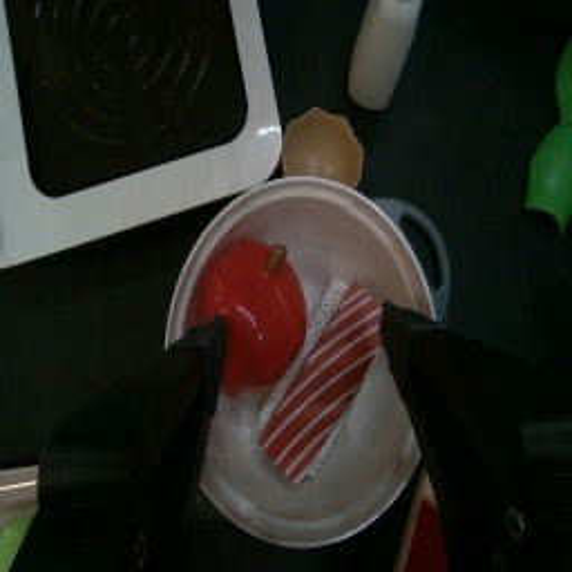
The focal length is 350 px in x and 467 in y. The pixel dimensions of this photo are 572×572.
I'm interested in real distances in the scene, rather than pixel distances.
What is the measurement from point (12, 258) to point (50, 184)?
0.034m

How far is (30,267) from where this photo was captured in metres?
0.197

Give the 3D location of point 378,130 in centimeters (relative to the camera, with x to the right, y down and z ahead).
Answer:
(5.5, -7.0, 21.3)

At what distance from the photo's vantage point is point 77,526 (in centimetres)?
6.9

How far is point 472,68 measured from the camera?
0.721ft

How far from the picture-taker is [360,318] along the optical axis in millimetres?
172

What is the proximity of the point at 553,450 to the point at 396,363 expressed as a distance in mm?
63

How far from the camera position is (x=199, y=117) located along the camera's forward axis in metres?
0.190

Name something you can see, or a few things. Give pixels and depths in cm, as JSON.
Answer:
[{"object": "apple", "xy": [246, 309], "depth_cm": 15.1}, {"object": "white bowl", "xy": [338, 481], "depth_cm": 16.6}]

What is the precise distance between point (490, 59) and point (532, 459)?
21.6 cm

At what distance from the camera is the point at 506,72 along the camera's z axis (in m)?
0.220

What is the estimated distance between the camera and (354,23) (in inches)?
8.66

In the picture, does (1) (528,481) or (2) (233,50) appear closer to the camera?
(1) (528,481)

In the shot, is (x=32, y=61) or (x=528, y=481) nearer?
(x=528, y=481)

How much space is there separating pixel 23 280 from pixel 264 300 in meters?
0.146

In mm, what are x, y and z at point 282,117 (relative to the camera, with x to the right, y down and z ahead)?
(-3, -76, 212)

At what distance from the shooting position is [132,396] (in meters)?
0.088
